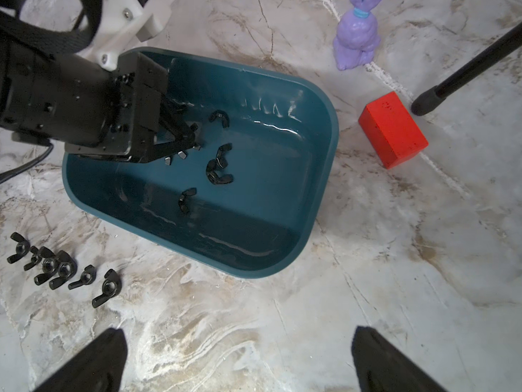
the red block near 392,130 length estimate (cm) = 6.0
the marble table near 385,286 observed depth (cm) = 22.0
